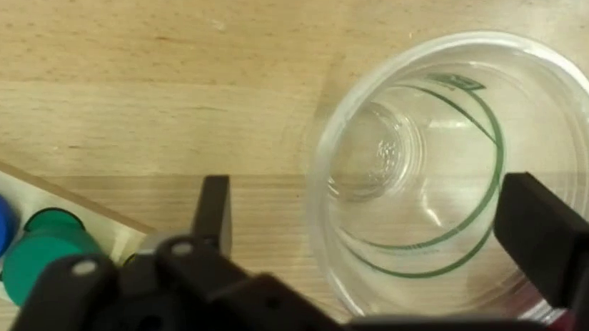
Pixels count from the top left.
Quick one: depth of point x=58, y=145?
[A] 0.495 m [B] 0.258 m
B
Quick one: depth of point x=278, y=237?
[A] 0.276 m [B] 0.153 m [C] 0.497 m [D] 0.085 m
A
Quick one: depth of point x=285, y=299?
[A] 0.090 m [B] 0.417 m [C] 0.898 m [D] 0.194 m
A
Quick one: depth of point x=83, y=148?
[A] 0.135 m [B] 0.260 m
B
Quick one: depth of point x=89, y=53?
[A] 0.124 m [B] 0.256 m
B
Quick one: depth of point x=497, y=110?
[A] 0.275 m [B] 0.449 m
A
